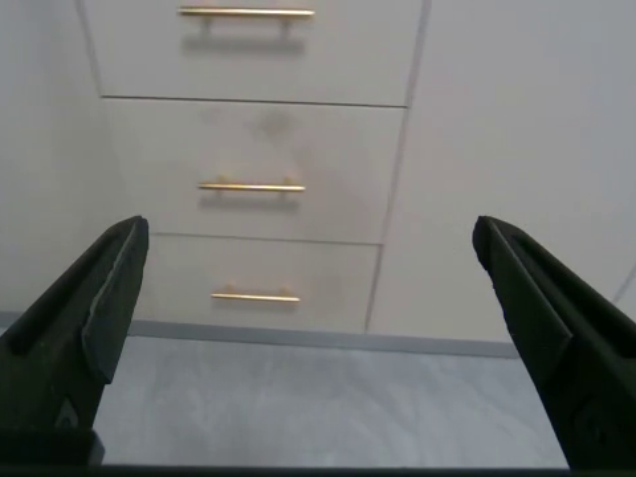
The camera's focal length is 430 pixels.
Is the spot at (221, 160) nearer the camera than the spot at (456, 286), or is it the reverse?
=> spot at (221, 160)
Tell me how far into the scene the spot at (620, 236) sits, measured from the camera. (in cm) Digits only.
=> 71.0
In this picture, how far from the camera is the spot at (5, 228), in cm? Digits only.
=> 69.8
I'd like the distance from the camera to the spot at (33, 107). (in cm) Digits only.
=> 56.7
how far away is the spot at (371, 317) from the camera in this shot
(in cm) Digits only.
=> 82.5
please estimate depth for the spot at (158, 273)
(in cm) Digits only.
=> 75.6
